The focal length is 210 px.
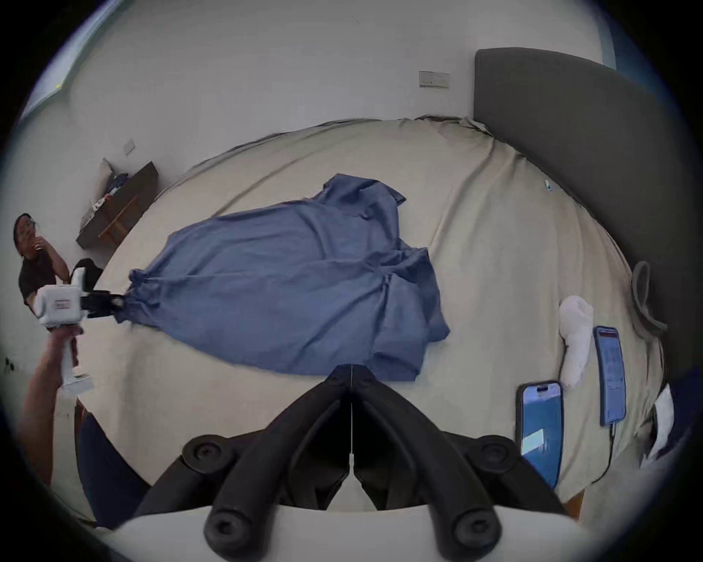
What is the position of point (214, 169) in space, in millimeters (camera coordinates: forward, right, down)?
(822, -709, -577)

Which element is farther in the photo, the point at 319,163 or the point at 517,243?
the point at 319,163

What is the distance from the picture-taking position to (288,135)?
0.926m

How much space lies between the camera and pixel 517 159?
52.6 cm

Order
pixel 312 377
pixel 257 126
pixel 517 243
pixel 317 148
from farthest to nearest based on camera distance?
pixel 257 126, pixel 317 148, pixel 517 243, pixel 312 377

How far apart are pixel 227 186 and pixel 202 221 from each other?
218 millimetres

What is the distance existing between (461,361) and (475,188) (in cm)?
40.5

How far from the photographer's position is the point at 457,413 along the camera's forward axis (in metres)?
0.178

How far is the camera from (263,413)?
198mm

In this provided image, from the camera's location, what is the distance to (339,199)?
400 mm

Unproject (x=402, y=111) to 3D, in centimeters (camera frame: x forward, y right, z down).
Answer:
(90.3, 28.8, -96.4)

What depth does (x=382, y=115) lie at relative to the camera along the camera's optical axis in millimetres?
928

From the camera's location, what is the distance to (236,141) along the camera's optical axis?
3.245 feet

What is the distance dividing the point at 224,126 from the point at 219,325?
4.365ft

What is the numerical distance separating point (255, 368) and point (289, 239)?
22.7 cm

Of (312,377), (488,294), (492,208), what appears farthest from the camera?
(492,208)

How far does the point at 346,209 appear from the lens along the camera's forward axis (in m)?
0.390

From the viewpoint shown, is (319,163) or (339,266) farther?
(319,163)

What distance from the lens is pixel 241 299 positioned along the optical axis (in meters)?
0.290

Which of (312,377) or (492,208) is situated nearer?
(312,377)

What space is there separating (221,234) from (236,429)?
39.2 centimetres

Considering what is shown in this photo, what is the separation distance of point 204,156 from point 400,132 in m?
1.271

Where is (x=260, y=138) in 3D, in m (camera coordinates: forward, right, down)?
(1.001, -0.558, -0.877)
